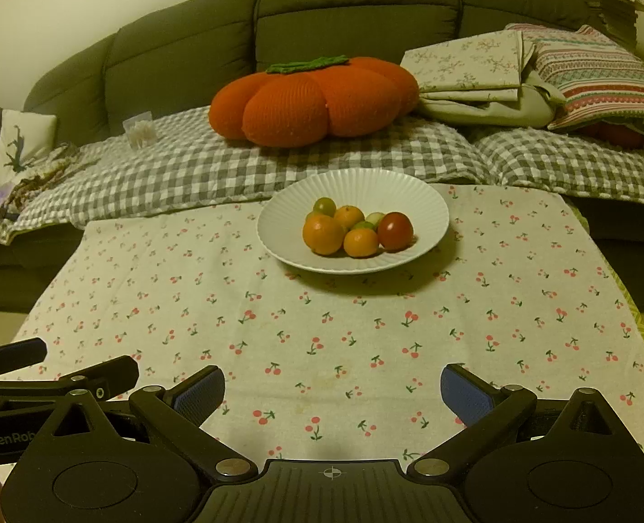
closer: point (166,102) or point (368,353)	point (368,353)
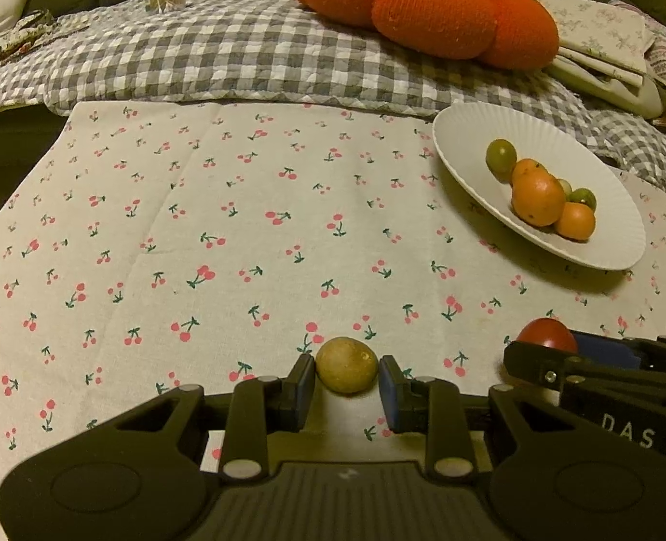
closer: point (551,335) or point (177,231)	point (551,335)
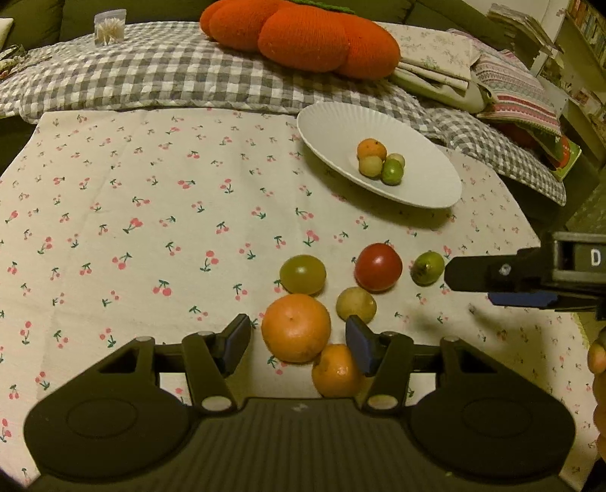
closer: point (290,149) or point (56,272)	point (56,272)
